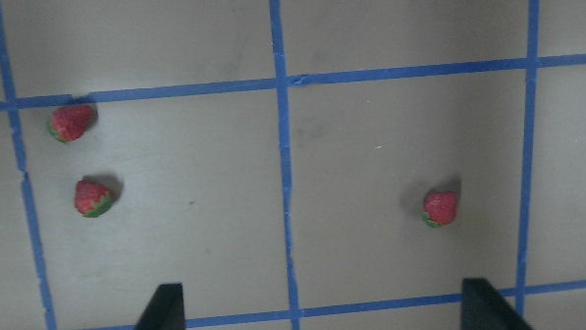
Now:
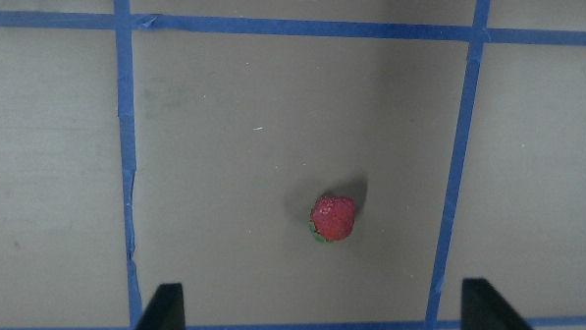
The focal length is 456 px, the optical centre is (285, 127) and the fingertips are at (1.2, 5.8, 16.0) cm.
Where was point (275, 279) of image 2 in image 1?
[397, 261]
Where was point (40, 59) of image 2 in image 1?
[226, 114]
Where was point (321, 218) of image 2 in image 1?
[433, 208]
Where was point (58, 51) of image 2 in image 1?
[238, 107]
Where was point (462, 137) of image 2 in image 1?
[529, 138]
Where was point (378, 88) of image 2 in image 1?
[462, 109]
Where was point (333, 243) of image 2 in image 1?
[441, 227]
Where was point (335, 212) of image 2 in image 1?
[443, 203]
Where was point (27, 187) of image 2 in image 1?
[217, 206]
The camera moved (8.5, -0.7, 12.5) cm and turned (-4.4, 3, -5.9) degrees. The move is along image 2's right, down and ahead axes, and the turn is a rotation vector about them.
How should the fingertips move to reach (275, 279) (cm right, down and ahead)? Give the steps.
Match in image 1: (397, 261)
Lens distortion: small
Without the rotation = (397, 261) rotated by (4.4, -3, 5.9) degrees = (358, 232)
Shift in x = 358 − 275 = 83 px
Pixels from centre = 358 − 285 = 73 px
Depth = (focal length × move right − pixels from centre × move ahead) / shift = (456 × 8.5 − 73 × 12.5) / 83 = (3876 − 912.5) / 83 = 2963.5 / 83 = 35.7 cm
Right of the camera = (x − centre x) × depth / focal length = (275 − 285) × 35.7 / 456 = -0.8 cm
Down from the camera = (y − centre y) × depth / focal length = (279 − 127) × 35.7 / 456 = 11.9 cm
From the fingertips = (right, down, depth) − fingertips = (-0.8, 11.9, 35.7) − (1.2, 5.8, 16.0) = (-2.0, 6.1, 19.7) cm
Would the fingertips close on that exact spot? no
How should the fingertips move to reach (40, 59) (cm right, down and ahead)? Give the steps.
Match in image 1: (226, 114)
Lens distortion: small
Without the rotation = (226, 114) rotated by (4.4, -3, 5.9) degrees = (205, 71)
Shift in x = 205 − 40 = 165 px
Pixels from centre = 205 − 285 = -80 px
Depth = (focal length × move right − pixels from centre × move ahead) / shift = (456 × 8.5 − (-80) × 12.5) / 165 = (3876 − (-1000)) / 165 = 4876 / 165 = 29.6 cm
Right of the camera = (x − centre x) × depth / focal length = (40 − 285) × 29.6 / 456 = -15.9 cm
Down from the camera = (y − centre y) × depth / focal length = (59 − 127) × 29.6 / 456 = -4.4 cm
From the fingertips = (right, down, depth) − fingertips = (-15.9, -4.4, 29.6) − (1.2, 5.8, 16.0) = (-17.1, -10.2, 13.6) cm
Would the fingertips close on that exact spot? no
